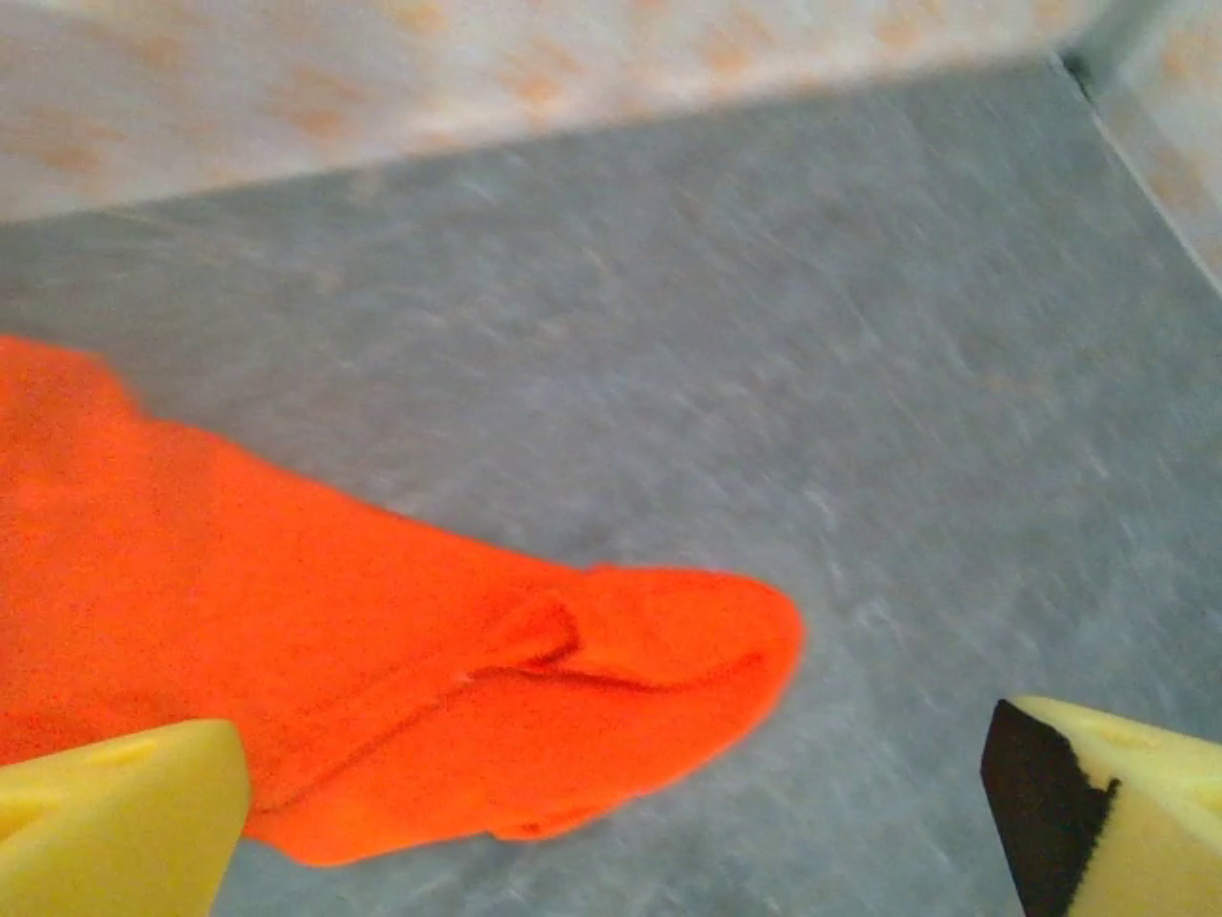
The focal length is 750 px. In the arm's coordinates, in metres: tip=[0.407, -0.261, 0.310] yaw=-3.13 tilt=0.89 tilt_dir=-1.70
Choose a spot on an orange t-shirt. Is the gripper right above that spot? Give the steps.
Orange t-shirt: at (365, 652)
Where the gripper would land: (520, 781)
Offset right in the image: about -0.075 m
Offset up in the image: about 0.057 m
Image right, in the arm's axes = (cos(yaw), sin(yaw)) = (cos(-3.13), sin(-3.13)) = (-1.000, -0.012)
Image up, in the arm's axes = (-sin(yaw), cos(yaw)) = (0.012, -1.000)
Move = offset right * image right + offset up * image up = -0.075 * (-1.000, -0.012) + 0.057 * (0.012, -1.000) = (0.076, -0.056) m
Goal = tip + move = (0.407, -0.261) + (0.076, -0.056) = (0.483, -0.317) m
Length of the move = sqrt(0.076^2 + (-0.056)^2) = 0.094 m
Lined up (within 0.02 m)? 0.094 >= 0.02, so no
